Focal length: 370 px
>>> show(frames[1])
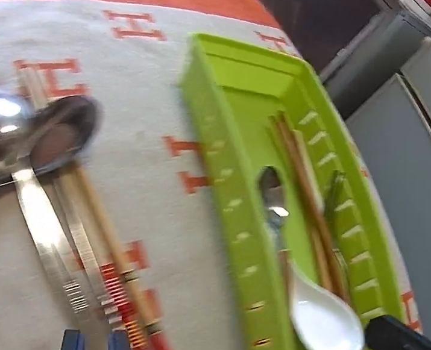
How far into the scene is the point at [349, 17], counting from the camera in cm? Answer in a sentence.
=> The depth is 71.2 cm.
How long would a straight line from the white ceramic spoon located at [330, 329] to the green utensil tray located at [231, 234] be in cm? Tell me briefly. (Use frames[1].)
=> Best guess: 9.1 cm.
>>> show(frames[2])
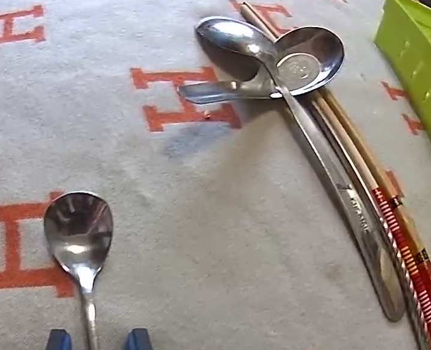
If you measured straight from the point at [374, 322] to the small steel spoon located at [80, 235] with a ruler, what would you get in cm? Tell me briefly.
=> About 13.1 cm, straight-line.
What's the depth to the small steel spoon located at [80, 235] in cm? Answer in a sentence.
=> I'd say 12.9 cm.
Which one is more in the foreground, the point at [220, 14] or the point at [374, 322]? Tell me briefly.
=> The point at [374, 322].
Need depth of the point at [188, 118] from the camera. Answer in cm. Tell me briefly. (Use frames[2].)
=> Approximately 17.8 cm.
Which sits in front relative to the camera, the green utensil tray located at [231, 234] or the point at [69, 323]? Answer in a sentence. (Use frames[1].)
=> The point at [69, 323] is in front.
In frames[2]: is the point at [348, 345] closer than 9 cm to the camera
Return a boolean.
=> false
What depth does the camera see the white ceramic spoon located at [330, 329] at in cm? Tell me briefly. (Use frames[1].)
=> Roughly 21.8 cm.
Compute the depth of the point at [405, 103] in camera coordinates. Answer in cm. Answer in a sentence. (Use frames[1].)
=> I'd say 64.7 cm.
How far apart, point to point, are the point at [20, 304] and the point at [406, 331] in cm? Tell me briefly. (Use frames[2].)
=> Just about 17.0 cm.
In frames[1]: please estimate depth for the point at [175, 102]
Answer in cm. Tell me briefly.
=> Estimated at 27.6 cm.
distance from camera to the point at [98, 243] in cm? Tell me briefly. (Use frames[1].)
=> 18.9 cm, roughly.
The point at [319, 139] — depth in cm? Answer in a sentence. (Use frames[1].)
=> That's 30.4 cm.
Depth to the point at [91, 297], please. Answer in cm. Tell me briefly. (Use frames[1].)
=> 17.4 cm, roughly.
